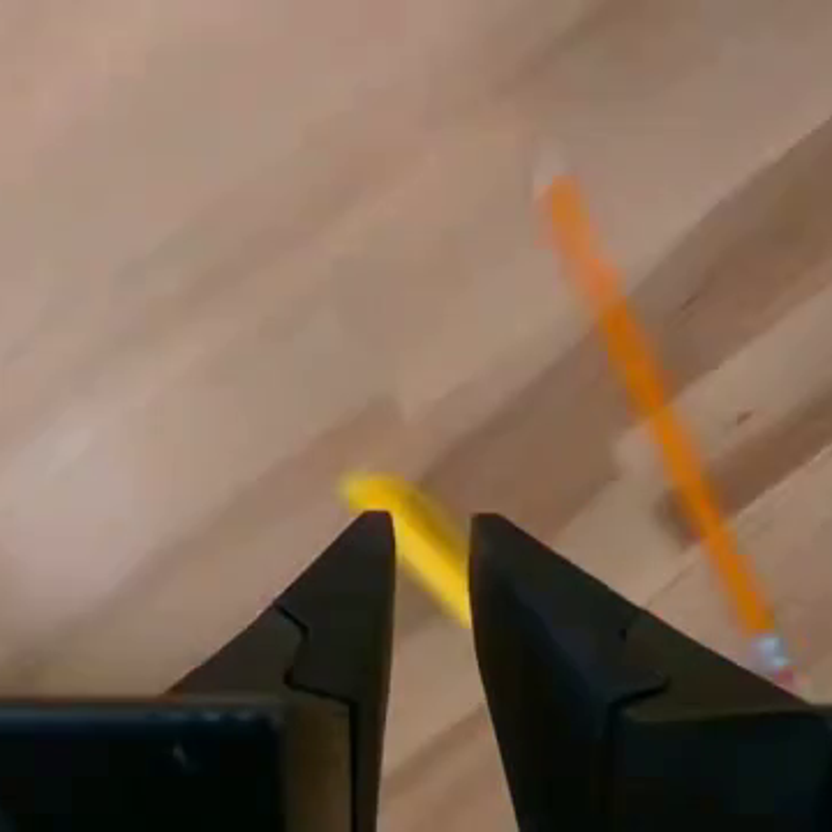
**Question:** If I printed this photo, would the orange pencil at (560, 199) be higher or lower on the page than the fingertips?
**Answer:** Higher.

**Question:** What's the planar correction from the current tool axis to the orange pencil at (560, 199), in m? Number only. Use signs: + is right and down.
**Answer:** 0.046, -0.041

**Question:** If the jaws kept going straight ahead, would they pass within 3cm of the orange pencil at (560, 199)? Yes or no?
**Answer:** No.

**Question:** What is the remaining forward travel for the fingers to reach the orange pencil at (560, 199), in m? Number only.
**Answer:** 0.139

